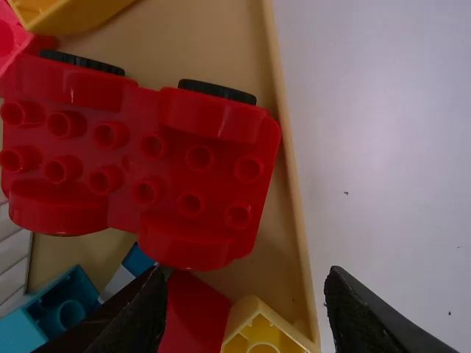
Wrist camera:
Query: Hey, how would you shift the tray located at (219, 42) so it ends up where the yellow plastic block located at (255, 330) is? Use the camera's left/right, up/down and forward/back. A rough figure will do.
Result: Right: 1 centimeter; down: 11 centimeters; forward: 0 centimeters.
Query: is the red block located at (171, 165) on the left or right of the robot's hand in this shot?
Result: Left.
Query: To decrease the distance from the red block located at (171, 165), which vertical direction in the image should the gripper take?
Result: Up.
